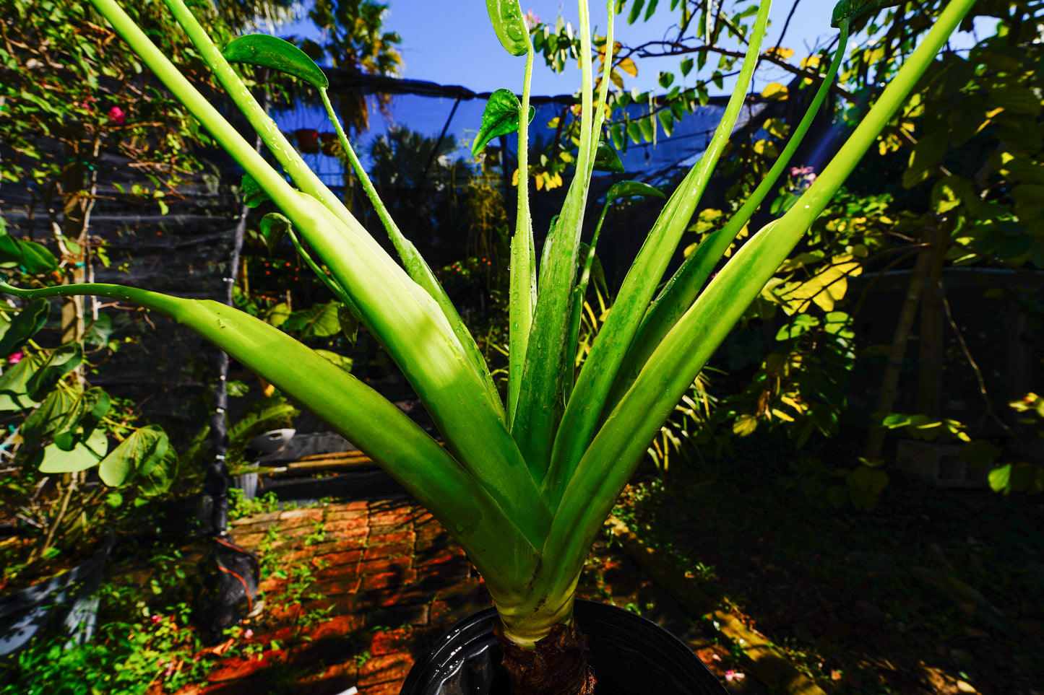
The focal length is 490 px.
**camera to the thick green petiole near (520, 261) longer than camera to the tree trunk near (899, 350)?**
No

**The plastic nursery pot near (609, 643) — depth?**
18.5 inches

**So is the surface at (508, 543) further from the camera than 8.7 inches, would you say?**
Yes

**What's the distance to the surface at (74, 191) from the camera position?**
45.9 inches

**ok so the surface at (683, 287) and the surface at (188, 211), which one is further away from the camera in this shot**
The surface at (188, 211)

